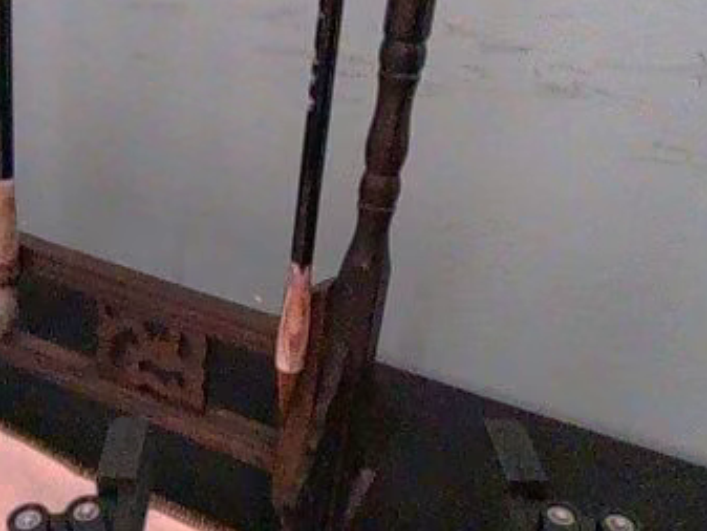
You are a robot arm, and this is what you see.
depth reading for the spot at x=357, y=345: 265 millimeters
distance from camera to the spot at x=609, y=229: 398 millimeters
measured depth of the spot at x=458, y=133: 404 millimeters
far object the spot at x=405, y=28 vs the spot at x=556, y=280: the spot at x=556, y=280
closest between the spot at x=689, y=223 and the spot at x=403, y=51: the spot at x=403, y=51
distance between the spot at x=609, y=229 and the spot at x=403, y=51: 205 millimeters
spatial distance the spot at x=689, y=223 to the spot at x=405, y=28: 214 millimeters
